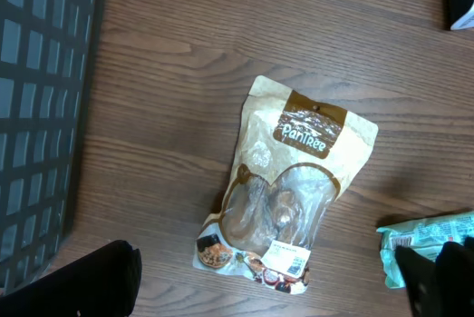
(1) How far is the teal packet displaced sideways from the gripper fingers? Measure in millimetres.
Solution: Right 175 mm.
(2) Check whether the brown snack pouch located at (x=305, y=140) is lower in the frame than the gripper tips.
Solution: No.
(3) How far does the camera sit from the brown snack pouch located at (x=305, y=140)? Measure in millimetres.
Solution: Approximately 333 mm.
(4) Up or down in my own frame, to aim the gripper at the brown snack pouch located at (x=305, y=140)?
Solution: Down.
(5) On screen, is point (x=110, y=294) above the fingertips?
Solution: No.
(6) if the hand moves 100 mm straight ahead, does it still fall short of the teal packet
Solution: Yes.
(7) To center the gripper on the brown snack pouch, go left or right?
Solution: Right.
